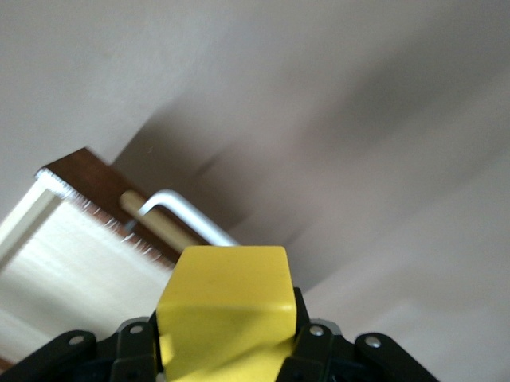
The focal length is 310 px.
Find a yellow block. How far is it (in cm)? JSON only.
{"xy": [225, 312], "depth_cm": 11.4}
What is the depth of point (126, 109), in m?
0.388
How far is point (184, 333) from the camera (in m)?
0.116
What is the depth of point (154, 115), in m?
0.392
